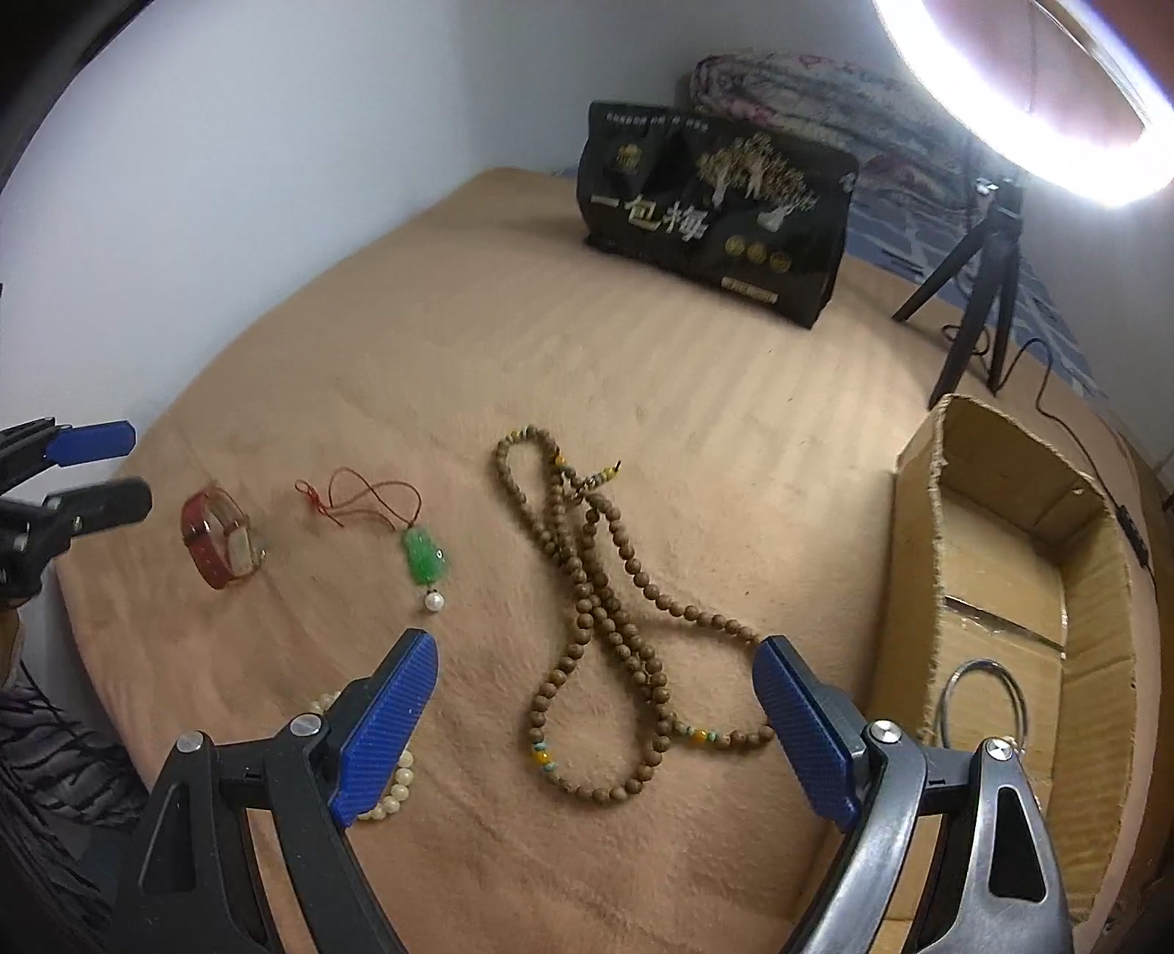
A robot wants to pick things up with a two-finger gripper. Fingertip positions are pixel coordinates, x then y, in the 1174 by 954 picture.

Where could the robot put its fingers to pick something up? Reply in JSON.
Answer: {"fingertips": [[584, 552], [642, 516]]}

